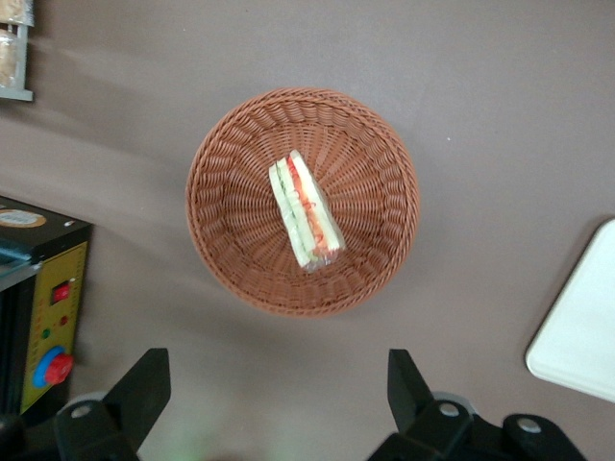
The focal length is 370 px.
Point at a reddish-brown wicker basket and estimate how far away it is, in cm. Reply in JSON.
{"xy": [221, 192], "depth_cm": 50.7}
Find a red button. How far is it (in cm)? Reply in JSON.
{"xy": [61, 292], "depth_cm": 50.5}
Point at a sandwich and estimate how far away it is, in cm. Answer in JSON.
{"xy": [306, 214], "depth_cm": 42.4}
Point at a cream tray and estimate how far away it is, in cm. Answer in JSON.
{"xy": [581, 336], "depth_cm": 55.3}
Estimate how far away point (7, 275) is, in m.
0.396
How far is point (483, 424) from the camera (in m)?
0.107
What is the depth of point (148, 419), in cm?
13.0
